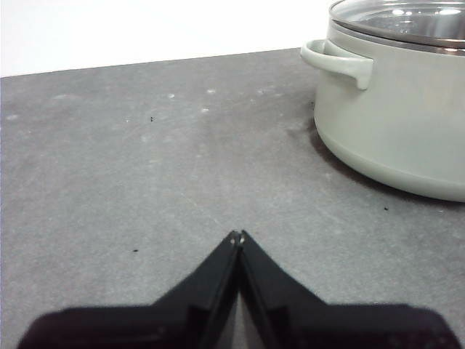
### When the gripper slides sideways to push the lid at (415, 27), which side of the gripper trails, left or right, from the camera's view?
left

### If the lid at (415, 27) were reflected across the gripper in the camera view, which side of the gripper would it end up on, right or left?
left

